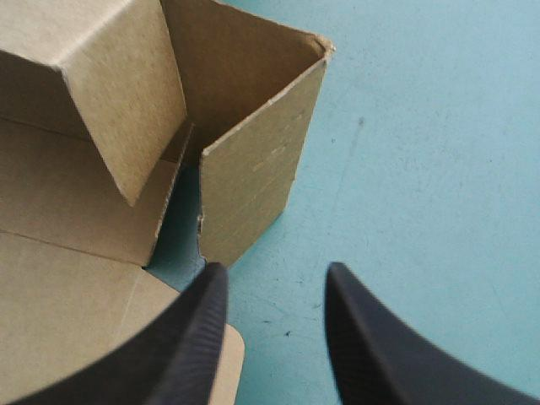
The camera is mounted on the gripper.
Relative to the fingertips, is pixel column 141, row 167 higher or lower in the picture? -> Pixel column 141, row 167 is higher in the picture.
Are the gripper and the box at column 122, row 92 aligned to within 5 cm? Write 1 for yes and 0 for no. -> 0
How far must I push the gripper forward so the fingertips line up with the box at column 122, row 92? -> Estimated 12.9 cm.
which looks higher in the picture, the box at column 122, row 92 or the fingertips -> In the picture, the box at column 122, row 92 appears higher than the fingertips.
